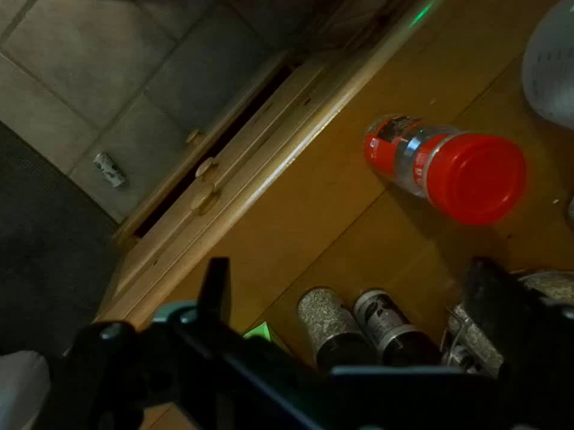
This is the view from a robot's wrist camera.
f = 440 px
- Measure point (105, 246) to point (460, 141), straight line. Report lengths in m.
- 1.150 m.
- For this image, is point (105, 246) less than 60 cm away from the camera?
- Nope.
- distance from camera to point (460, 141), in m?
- 0.262 m.
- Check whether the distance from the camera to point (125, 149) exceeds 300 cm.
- Nope.
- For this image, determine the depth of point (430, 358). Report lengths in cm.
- 33.9 cm.
